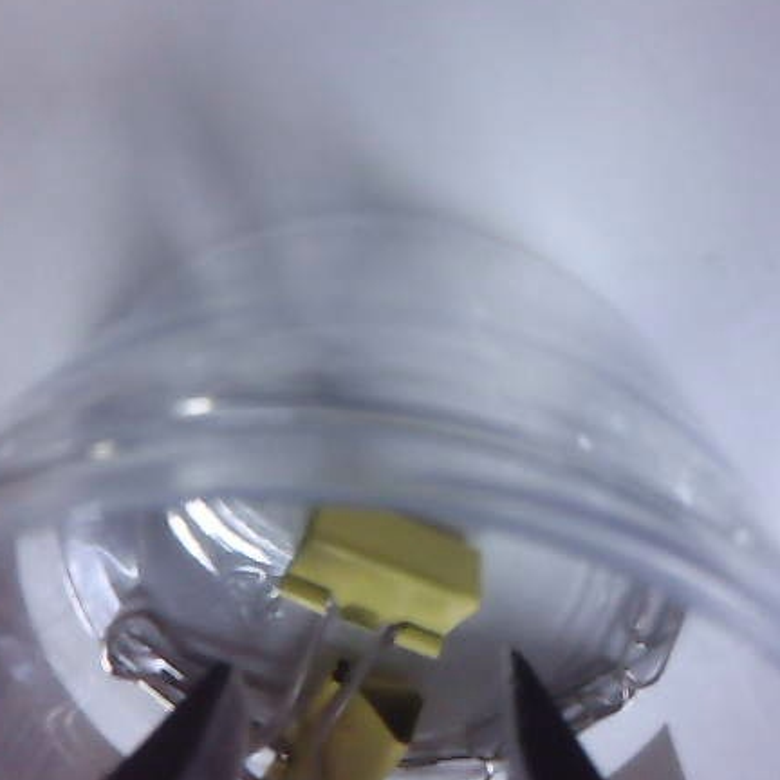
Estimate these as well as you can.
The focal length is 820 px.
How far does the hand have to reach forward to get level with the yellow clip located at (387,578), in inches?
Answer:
0.7 inches.
